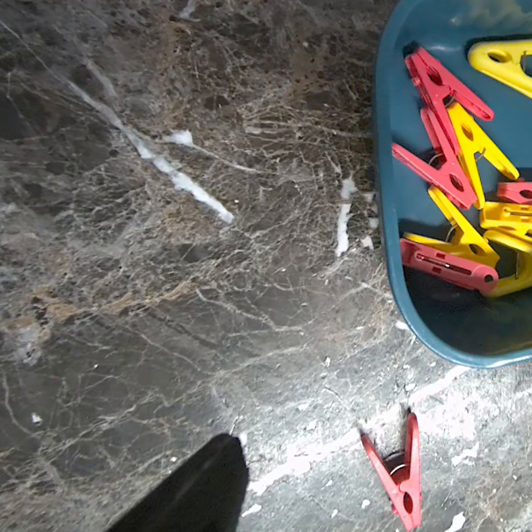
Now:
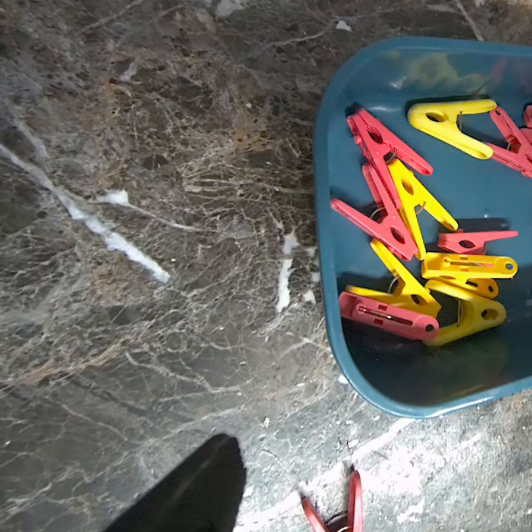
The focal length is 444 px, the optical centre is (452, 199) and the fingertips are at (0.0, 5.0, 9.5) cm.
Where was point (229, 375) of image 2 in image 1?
[292, 315]
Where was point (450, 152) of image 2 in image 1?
[513, 96]
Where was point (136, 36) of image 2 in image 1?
out of view
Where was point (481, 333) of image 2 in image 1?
out of view
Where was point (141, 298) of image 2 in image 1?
[208, 237]
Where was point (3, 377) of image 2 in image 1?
[88, 306]
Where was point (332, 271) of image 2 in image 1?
[393, 217]
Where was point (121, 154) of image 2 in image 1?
[183, 94]
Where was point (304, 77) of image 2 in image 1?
[360, 15]
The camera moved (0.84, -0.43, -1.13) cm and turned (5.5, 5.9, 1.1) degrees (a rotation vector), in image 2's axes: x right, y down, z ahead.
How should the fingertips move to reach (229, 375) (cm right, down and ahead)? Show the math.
In image 1: (292, 315)
Lens distortion: small
Corrected for the turn = (292, 315) rotated by (-5.5, -5.9, -1.1) degrees = (235, 372)
Parallax in x = 235 - 229 = 6 px, too small to triangulate
Estimated depth: about 22.1 cm
Right of the camera: about -11.1 cm
Down from the camera: about 8.2 cm
From the fingertips = (right, down, depth) - fingertips = (-11.1, 8.2, 22.1) - (0.0, 5.0, 9.5) = (-11.1, 3.2, 12.6) cm
Is that point where the fingertips would close? no
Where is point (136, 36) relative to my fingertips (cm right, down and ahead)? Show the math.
In image 1: out of view, so can't triangulate
Estimated depth: about 21.2 cm
Right of the camera: about -15.1 cm
Down from the camera: about -7.3 cm
From the fingertips = (right, down, depth) - fingertips = (-15.1, -7.3, 21.2) - (0.0, 5.0, 9.5) = (-15.1, -12.3, 11.7) cm
Is that point where the fingertips would close? no
